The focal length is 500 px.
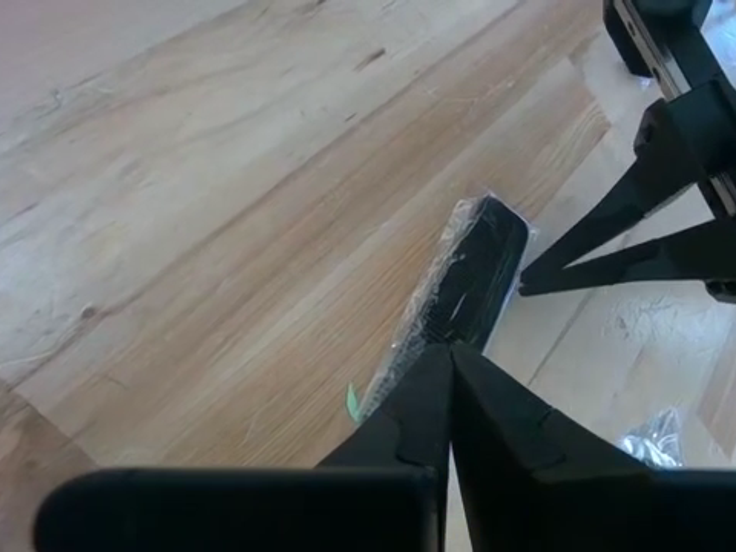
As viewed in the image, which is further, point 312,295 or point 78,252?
point 312,295

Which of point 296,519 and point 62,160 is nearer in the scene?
point 296,519

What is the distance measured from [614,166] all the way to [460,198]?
0.10 meters

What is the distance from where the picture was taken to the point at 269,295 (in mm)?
158

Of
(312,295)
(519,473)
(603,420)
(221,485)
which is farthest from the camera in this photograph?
(603,420)

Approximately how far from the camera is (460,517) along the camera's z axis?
0.17 m

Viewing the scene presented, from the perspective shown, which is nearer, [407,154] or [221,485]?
[221,485]

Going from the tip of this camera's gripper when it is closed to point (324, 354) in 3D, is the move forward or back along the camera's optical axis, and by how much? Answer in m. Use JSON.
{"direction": "forward", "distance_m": 0.054}

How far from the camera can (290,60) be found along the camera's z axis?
0.18 m

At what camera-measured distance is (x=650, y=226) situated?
0.826 ft

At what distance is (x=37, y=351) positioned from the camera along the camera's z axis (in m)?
0.13

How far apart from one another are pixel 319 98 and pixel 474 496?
14.4 cm

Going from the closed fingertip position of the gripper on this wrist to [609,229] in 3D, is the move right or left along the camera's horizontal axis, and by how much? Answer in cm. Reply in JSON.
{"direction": "right", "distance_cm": 6.7}

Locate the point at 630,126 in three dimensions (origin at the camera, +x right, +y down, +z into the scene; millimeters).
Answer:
(143, -82, 259)

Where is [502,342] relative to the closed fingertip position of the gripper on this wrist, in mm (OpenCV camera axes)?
(34, 7, 86)

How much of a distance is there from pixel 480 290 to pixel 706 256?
3.07 inches

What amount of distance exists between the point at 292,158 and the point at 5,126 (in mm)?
76

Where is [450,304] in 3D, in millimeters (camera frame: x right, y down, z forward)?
(31, 11, 186)

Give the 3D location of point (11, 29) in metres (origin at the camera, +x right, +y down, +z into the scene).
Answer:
(-0.095, -0.066, 0.141)

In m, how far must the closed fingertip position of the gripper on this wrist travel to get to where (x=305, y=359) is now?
0.06

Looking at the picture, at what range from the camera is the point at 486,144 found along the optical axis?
8.27 inches

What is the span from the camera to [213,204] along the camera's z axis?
0.16 meters

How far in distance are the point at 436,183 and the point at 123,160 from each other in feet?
0.35

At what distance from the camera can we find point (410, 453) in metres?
0.06

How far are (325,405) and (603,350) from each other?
0.14m

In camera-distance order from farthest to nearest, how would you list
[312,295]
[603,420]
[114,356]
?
[603,420], [312,295], [114,356]

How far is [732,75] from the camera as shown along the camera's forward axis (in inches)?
12.72
